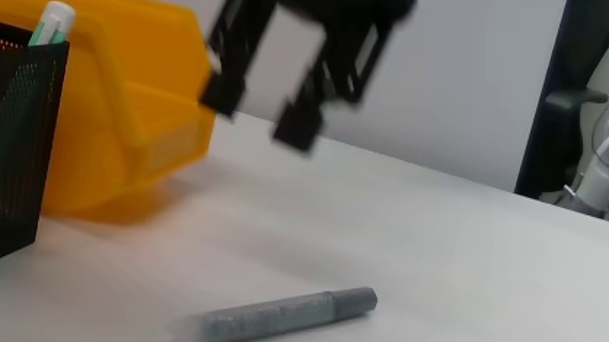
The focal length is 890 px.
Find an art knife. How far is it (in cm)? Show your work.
Location: (273, 320)
Opposite edges: (271, 301), (278, 335)
Apparent size = √((278 - 271)² + (335 - 301)²) = 35 px
Real size ≈ 1.6 cm
Depth = focal length · real size / apparent size = 890 · 1.6 / 35 = 40.7 cm
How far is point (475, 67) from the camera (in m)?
0.85
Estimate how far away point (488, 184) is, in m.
0.86
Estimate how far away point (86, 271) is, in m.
0.45
